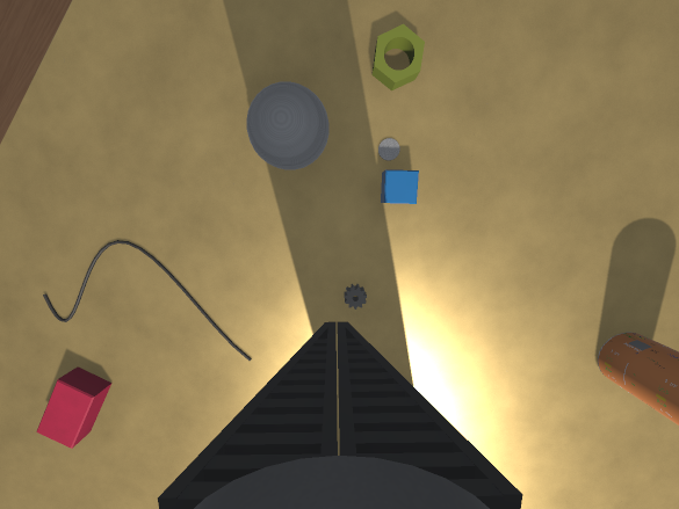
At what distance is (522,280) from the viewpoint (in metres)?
0.319

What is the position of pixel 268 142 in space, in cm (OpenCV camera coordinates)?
(-5.3, -8.4, 24.2)

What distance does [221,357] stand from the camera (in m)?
0.335

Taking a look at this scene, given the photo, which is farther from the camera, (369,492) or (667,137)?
(667,137)

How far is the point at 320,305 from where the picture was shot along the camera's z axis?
0.325 metres

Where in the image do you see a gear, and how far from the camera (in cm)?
(355, 299), 31.4 cm

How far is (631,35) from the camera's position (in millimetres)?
284

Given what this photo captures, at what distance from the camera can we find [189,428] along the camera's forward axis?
34.9cm

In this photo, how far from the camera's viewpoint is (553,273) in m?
0.318

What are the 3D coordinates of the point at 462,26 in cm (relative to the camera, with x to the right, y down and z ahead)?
(10.5, -19.7, 28.4)

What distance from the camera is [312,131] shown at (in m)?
0.243

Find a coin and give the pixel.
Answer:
(389,148)

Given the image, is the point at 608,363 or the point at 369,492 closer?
the point at 369,492

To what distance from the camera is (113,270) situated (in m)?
0.321

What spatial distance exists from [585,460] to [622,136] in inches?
13.11

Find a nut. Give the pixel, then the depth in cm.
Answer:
[405,44], 27.6 cm

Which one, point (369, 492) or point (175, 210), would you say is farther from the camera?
point (175, 210)

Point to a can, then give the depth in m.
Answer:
(657, 378), 0.269 m

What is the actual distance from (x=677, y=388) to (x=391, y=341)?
0.221m

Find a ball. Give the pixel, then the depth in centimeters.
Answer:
(288, 125), 23.5 centimeters

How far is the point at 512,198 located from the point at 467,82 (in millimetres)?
112

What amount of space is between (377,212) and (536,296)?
177mm

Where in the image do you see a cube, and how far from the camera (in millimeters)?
[399, 187], 278 millimeters
